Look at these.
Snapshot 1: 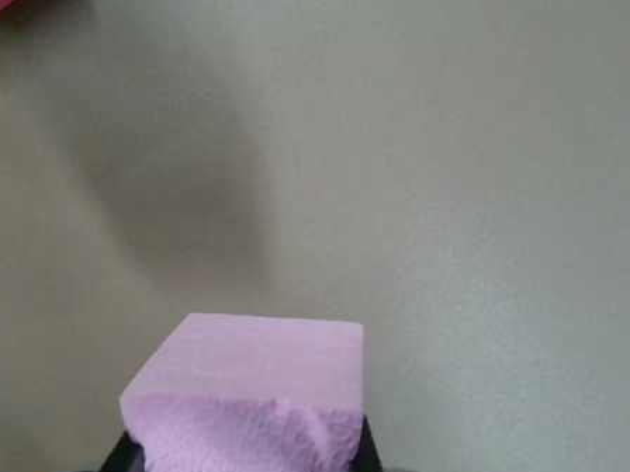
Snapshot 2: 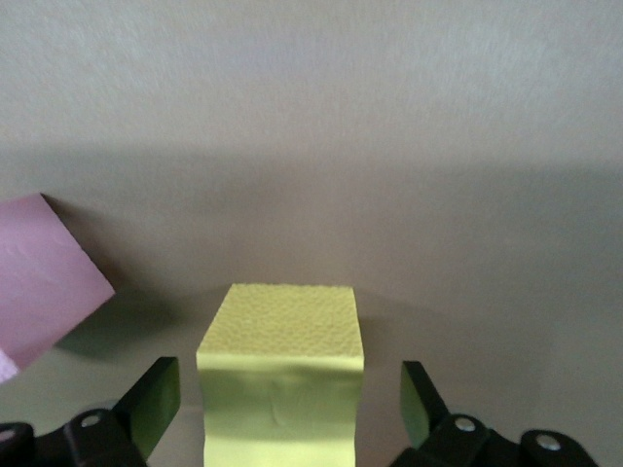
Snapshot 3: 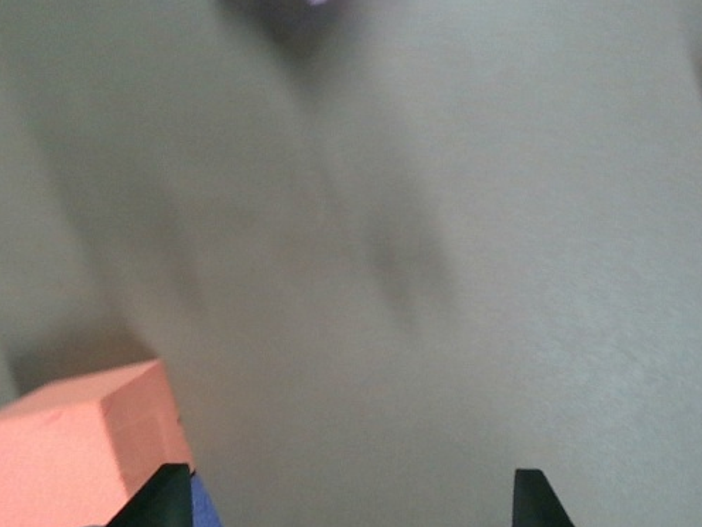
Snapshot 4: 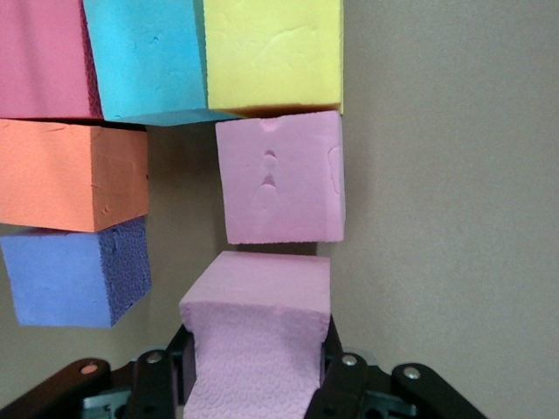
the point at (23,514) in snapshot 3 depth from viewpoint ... 218 millimeters.
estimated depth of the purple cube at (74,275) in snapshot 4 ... 197 millimeters.
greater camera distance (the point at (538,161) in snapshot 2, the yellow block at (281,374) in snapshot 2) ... The point at (538,161) in snapshot 2.
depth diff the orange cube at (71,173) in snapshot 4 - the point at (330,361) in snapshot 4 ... 63 millimeters.
